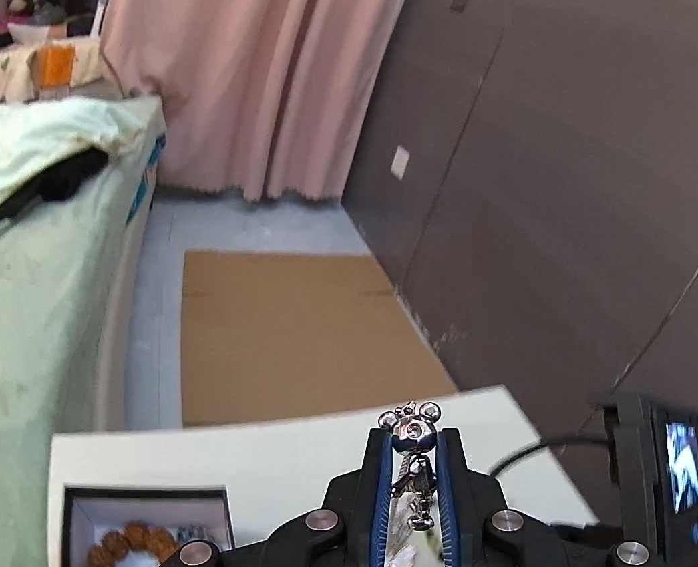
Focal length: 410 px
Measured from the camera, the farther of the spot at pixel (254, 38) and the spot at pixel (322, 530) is the spot at pixel (254, 38).
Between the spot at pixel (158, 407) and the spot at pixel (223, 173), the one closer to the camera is the spot at pixel (158, 407).
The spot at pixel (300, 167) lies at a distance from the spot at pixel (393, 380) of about 97 cm.
